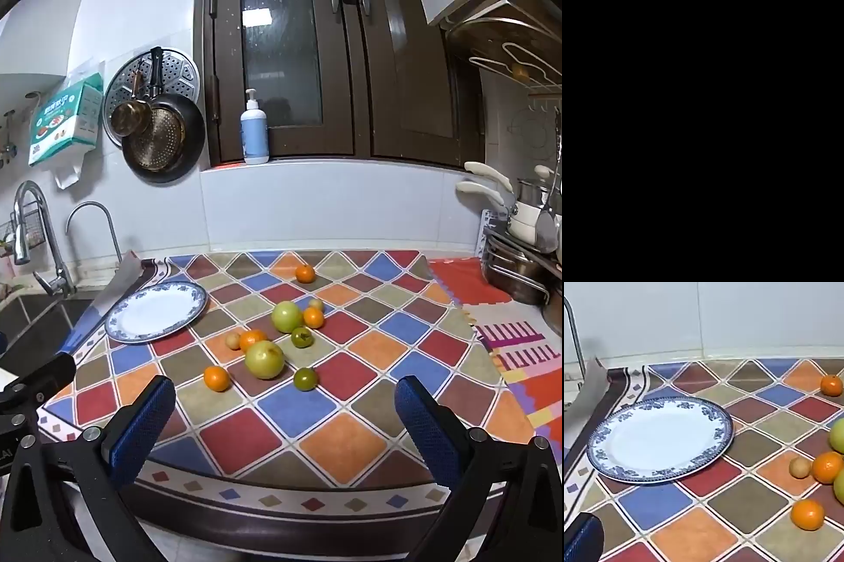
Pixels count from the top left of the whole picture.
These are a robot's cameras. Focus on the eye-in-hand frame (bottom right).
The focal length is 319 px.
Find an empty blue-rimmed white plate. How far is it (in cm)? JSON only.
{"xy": [614, 454], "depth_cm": 43.4}
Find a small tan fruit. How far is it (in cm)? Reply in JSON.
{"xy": [800, 468], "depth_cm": 37.9}
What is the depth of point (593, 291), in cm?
55.0
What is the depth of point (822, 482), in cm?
36.6
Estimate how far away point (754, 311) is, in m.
0.59
